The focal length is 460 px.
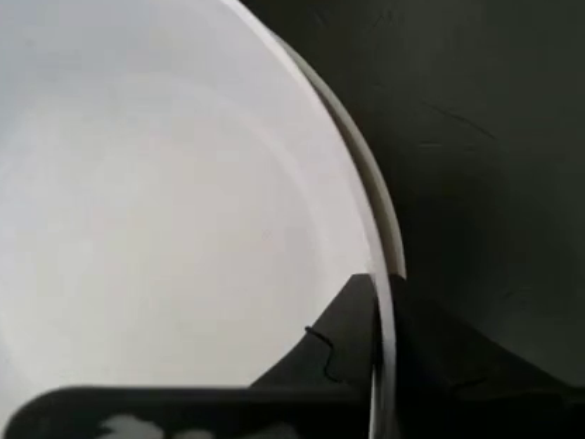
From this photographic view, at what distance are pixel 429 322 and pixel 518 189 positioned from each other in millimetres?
142

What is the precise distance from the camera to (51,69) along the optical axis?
5.77 inches

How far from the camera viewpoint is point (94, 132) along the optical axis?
155 millimetres

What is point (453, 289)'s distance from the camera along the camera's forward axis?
0.201 metres

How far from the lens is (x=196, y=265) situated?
0.499 ft

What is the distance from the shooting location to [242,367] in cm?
14.9

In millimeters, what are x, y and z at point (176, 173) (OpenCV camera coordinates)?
(-37, -15, 150)

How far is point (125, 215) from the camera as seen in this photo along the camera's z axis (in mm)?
156

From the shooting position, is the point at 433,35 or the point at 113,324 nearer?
the point at 113,324

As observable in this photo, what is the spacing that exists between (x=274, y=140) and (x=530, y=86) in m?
0.125

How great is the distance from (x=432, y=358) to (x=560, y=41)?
180mm

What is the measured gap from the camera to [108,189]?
0.513 feet

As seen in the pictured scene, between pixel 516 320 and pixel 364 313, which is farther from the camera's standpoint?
pixel 516 320

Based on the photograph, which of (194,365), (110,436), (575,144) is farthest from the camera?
(575,144)

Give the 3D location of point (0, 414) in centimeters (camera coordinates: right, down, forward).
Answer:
(-9.7, 6.5, 15.9)

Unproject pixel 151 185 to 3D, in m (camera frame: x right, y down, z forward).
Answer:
(-0.046, -0.011, 0.153)

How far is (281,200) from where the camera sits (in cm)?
14.1

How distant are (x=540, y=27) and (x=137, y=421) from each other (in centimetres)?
21.5

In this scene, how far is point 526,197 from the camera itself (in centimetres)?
19.0

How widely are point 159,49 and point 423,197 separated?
0.127 meters

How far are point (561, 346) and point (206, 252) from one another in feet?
0.516

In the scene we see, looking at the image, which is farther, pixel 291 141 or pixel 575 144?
pixel 575 144

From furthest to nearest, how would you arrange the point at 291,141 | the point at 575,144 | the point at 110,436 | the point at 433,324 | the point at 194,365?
the point at 575,144
the point at 194,365
the point at 291,141
the point at 433,324
the point at 110,436
